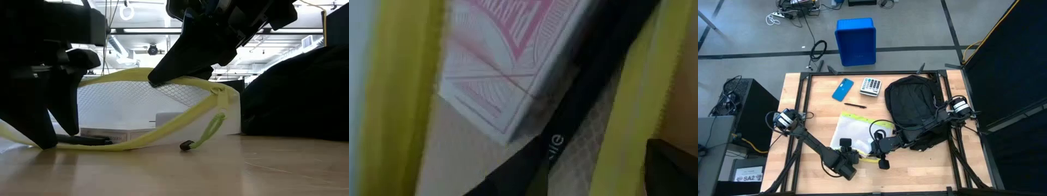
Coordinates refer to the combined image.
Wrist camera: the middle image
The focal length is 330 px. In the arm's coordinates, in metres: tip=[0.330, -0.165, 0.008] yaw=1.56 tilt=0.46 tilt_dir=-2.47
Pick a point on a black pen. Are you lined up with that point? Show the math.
Black pen: pixel (602, 60)
Going straight down, the gripper lands at: (594, 146)
Error right in the picture ≈ 0.004 m
Error up in the picture ≈ 0.030 m
Picture right, in the arm's axes = (cos(yaw), sin(yaw)) = (cos(1.56), sin(1.56)) = (0.011, 1.000)
Picture up, in the arm's axes = (-sin(yaw), cos(yaw)) = (-1.000, 0.011)
Move = error right * picture right + error up * picture up = 0.004 * (0.011, 1.000) + 0.030 * (-1.000, 0.011) = (-0.030, 0.004) m
New position = tip + move = (0.330, -0.165) + (-0.030, 0.004) = (0.300, -0.161) m
Length of the move = sqrt((-0.030)^2 + 0.004^2) = 0.030 m
Lined up (within 0.02 m)? 0.030 >= 0.02, so no
